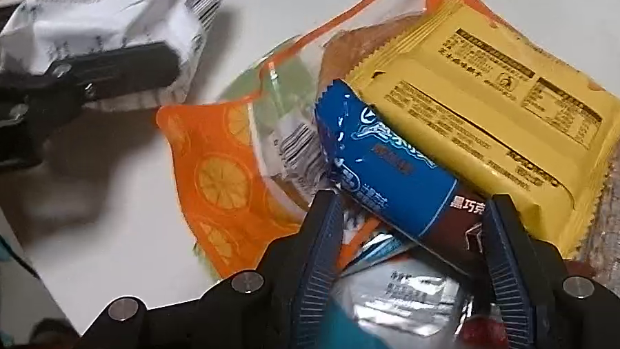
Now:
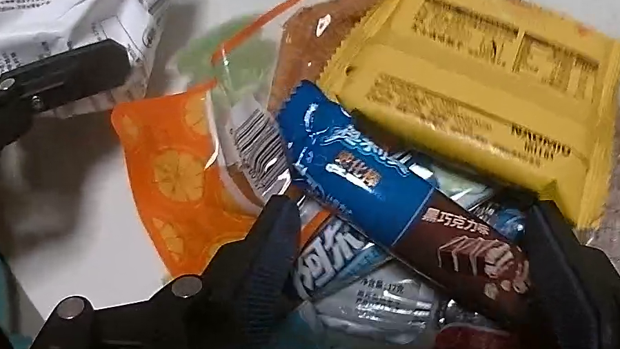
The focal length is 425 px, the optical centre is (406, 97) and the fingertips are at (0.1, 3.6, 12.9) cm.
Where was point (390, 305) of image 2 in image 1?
[416, 300]
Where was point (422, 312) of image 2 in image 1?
[446, 306]
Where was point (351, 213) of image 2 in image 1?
[383, 204]
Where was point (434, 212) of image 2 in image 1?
[460, 199]
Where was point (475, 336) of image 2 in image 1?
[496, 327]
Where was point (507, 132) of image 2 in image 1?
[504, 155]
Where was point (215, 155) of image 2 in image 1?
[258, 165]
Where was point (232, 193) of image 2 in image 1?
[279, 201]
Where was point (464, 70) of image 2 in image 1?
[484, 95]
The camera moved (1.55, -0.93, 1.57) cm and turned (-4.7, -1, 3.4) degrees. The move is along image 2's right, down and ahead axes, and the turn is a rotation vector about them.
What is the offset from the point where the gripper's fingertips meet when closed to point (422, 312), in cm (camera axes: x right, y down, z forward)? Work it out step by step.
Match in image 1: (446, 306)
Lens distortion: large, but it has little effect on this depth
With the camera's turn undone = (446, 306) rotated by (4.7, 1, -3.4) degrees = (463, 262)
Parallax in y = 262 - 312 = -50 px
Pixels from centre = 262 - 97 = 165 px
Depth = (focal length * move down - pixels from centre * move ahead) / parallax = (425 * (-0.93) - 165 * 1.57) / (-50) = (-395.25 - 259.05) / (-50) = -654.3 / (-50) = 13.1 cm
Right of the camera ≈ 0.5 cm
Down from the camera ≈ 7.3 cm
Offset = (right, down, depth) - fingertips = (0.5, 7.3, 13.1) - (0.1, 3.6, 12.9) = (0.4, 3.7, 0.2) cm
Between the fingers? no
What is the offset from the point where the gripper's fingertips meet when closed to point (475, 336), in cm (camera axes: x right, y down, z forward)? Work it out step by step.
Match in image 1: (496, 327)
Lens distortion: large, but it has little effect on this depth
With the camera's turn undone = (496, 327) rotated by (4.7, 1, -3.4) degrees = (512, 279)
Parallax in y = 279 - 336 = -57 px
Pixels from centre = 279 - 97 = 182 px
Depth = (focal length * move down - pixels from centre * move ahead) / parallax = (425 * (-0.93) - 182 * 1.57) / (-57) = (-395.25 - 285.74) / (-57) = -680.99 / (-57) = 11.9 cm
Right of the camera ≈ 2.2 cm
Down from the camera ≈ 7.6 cm
Offset = (right, down, depth) - fingertips = (2.2, 7.6, 11.9) - (0.1, 3.6, 12.9) = (2.1, 4.0, -1.0) cm
Between the fingers? no
